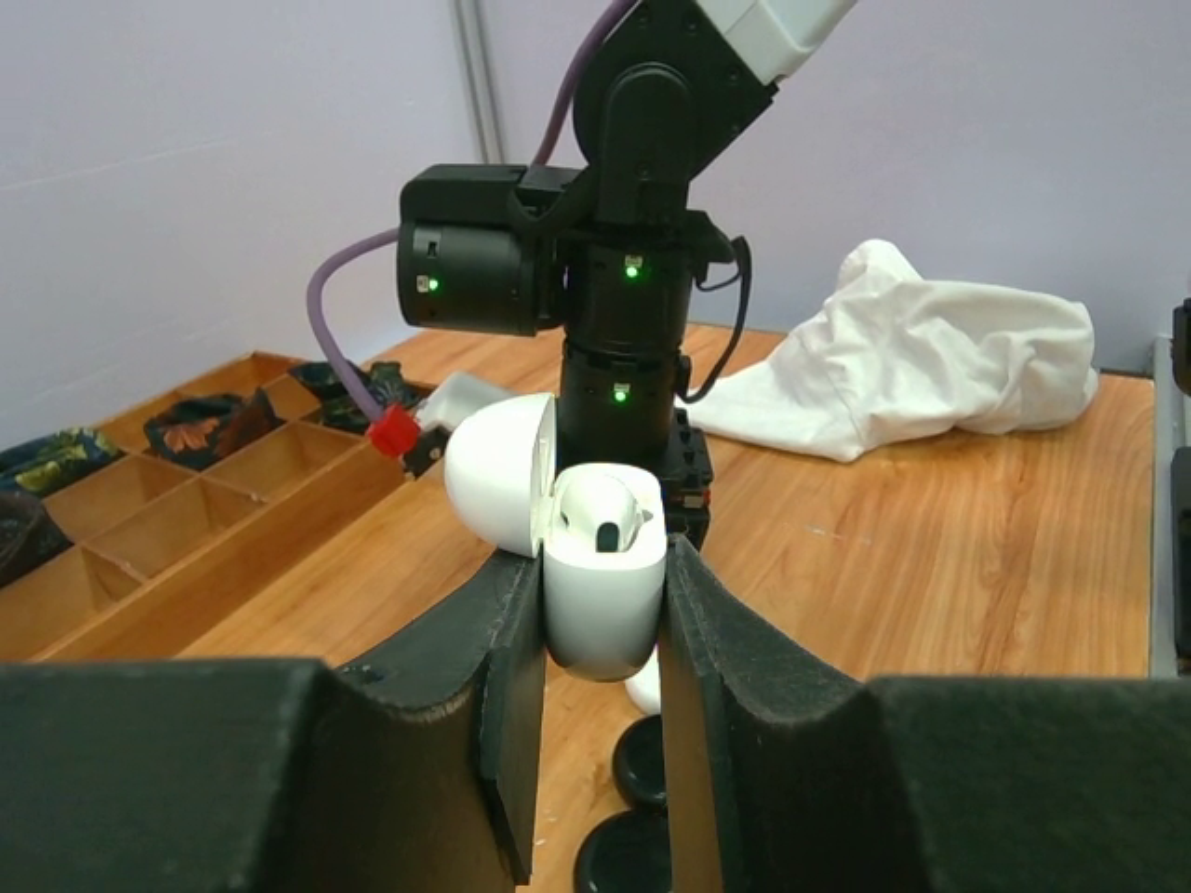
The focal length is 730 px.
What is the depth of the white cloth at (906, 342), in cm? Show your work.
Physical span: about 26.6 cm
Opposite edges: (741, 370), (1088, 313)
Span in the image = sqrt((1088 - 741)^2 + (370 - 313)^2) = 352 px
Distance = focal length * physical span / span in the image = 730 * 26.6 / 352 = 55.2 cm
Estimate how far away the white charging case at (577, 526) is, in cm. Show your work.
Physical span: about 4.8 cm
Opposite edges: (495, 404), (654, 642)
Span in the image = sqrt((654 - 495)^2 + (642 - 404)^2) = 286 px
Distance = focal length * physical span / span in the image = 730 * 4.8 / 286 = 12.3 cm
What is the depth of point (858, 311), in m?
0.574
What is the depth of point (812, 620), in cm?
39.7
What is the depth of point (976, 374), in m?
0.514
